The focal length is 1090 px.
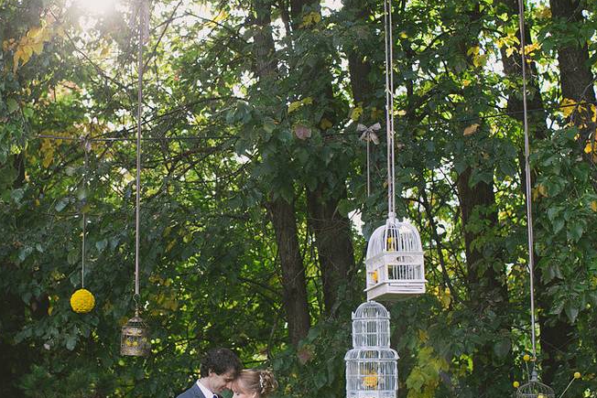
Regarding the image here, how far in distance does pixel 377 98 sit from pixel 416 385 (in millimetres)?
1999

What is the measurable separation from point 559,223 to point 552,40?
1.29 m

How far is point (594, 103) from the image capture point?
670cm

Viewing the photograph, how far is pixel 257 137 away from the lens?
627 centimetres

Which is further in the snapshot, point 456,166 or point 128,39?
point 128,39

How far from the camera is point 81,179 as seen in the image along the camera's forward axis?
6.95 metres

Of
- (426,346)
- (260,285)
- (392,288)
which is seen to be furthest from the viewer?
(260,285)

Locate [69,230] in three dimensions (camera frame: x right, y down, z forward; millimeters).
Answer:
(-1589, 216, 7507)

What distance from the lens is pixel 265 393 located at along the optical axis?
5.28 m

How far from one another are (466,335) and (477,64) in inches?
69.3

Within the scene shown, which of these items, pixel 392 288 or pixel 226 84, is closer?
pixel 392 288

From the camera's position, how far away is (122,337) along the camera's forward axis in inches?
290

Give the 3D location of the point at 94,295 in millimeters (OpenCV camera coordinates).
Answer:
(-1451, 685, 7737)

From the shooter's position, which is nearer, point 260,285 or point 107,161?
point 107,161

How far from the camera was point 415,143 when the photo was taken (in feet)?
22.5

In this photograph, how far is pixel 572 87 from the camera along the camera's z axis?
725cm

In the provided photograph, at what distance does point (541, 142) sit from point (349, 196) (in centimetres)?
182

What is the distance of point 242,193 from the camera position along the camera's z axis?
7.07 meters

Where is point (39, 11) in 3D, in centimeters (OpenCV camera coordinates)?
(-153, -111, 639)

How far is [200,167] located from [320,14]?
79.3 inches

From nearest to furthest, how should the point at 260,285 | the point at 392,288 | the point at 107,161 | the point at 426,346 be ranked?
1. the point at 392,288
2. the point at 426,346
3. the point at 107,161
4. the point at 260,285

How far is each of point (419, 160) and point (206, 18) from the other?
294 centimetres

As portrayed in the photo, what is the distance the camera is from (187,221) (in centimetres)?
765
